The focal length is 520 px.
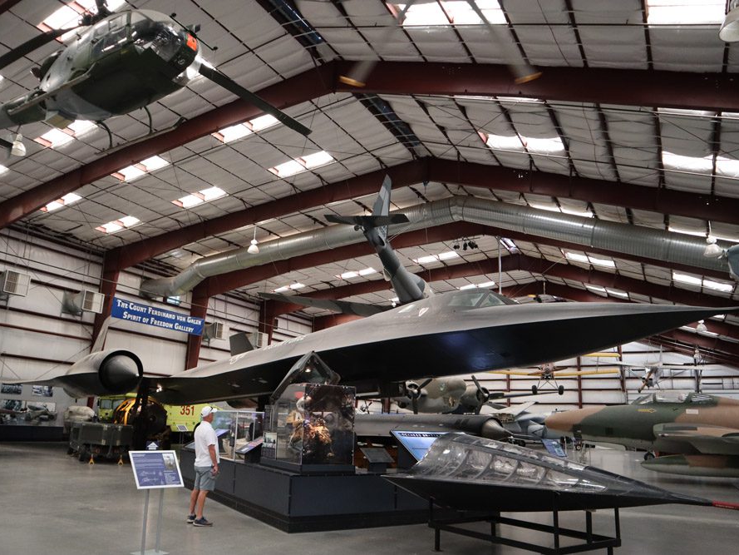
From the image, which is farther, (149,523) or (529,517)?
(529,517)

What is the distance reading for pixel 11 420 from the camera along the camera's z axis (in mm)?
19699

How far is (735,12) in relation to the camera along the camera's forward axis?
21.0ft

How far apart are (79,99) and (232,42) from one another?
5643 mm

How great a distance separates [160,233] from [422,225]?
11.6 m

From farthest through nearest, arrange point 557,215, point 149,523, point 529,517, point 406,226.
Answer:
point 406,226
point 557,215
point 529,517
point 149,523

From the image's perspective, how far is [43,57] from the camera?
475 inches

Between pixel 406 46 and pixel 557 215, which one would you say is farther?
pixel 557 215

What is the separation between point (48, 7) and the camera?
10.7 meters

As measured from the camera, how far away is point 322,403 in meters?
6.86

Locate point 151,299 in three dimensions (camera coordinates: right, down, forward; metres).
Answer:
(-11.12, 1.14, 26.55)

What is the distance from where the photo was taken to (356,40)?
470 inches

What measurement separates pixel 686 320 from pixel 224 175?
598 inches

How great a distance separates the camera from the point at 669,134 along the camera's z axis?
12.1 meters

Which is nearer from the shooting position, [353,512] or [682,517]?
[353,512]

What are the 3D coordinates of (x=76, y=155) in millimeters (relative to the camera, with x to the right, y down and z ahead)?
(-9112, -3805, 16148)

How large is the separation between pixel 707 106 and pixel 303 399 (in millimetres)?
9050

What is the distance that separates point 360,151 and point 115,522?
1298cm

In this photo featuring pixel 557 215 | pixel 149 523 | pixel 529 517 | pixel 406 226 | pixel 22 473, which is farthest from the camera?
pixel 406 226

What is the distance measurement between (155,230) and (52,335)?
6.46 meters

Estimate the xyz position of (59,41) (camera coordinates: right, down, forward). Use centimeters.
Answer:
(-711, -541, 1187)

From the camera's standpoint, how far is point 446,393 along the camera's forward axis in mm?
16960

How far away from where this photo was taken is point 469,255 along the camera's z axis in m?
26.0
